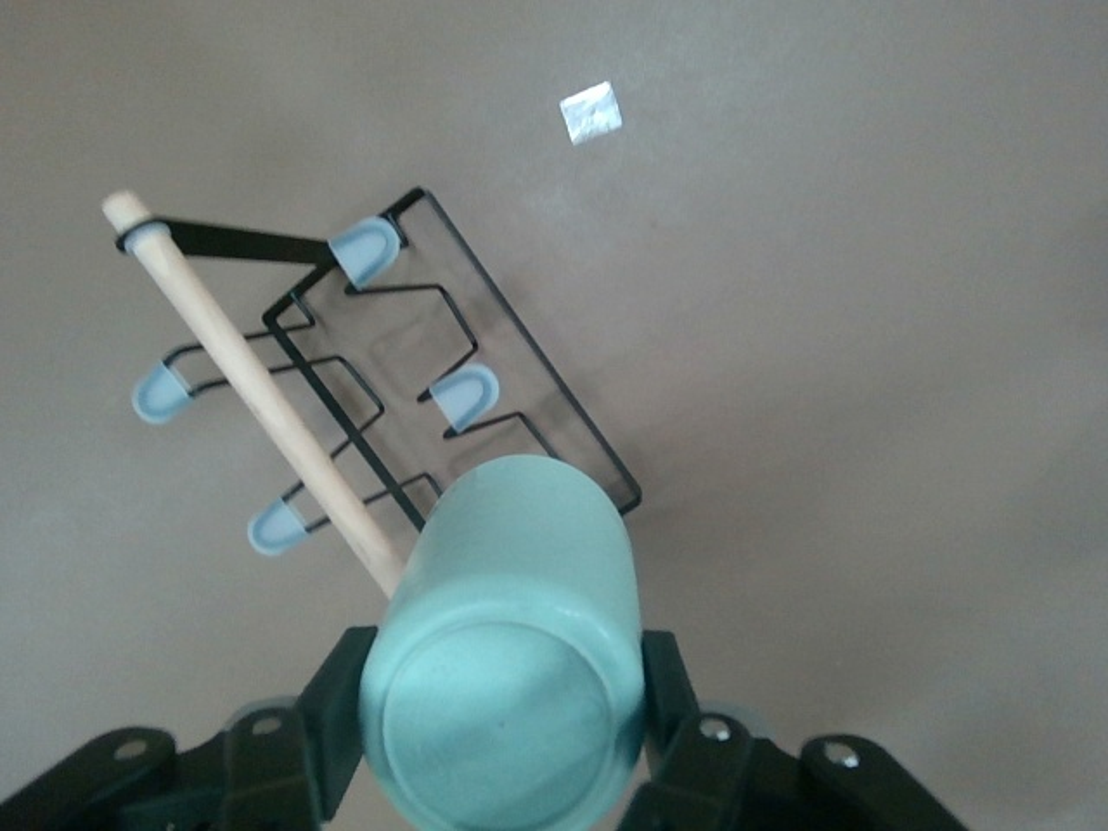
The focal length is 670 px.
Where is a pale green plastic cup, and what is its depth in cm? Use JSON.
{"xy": [502, 679], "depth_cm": 12.5}
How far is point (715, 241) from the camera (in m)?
0.377
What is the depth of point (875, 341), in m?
0.376
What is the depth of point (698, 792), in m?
0.094
